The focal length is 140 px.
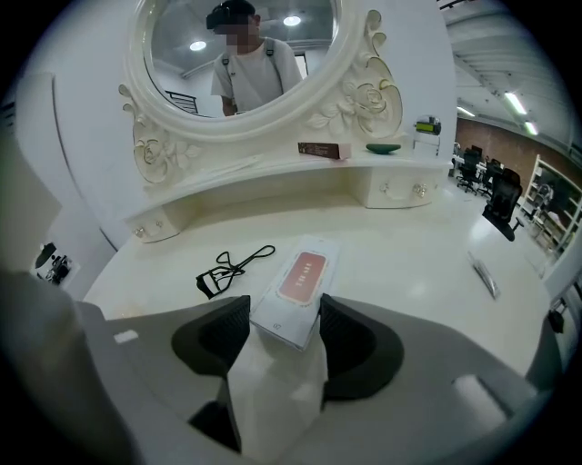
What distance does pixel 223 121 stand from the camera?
0.21 metres

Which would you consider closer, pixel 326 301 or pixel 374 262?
pixel 326 301

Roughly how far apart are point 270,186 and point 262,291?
0.23 m

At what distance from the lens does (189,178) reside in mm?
231

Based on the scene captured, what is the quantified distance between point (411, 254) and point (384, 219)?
2.99 inches

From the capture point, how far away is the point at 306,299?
10.1 centimetres

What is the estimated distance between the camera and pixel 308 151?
21.0cm

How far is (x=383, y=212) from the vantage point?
0.20m

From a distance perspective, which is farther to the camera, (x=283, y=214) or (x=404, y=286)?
(x=283, y=214)

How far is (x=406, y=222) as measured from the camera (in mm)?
175

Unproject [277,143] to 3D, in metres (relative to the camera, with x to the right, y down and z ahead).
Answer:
(-0.020, -0.173, 0.248)

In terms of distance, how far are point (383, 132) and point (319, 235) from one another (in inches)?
10.67

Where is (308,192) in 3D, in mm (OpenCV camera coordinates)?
(47, -83, 303)

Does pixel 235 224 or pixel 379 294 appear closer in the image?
pixel 379 294

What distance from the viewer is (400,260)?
13.0 centimetres

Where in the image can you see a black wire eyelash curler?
(231, 265)

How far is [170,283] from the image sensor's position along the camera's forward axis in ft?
0.50

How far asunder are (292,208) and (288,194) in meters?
0.06
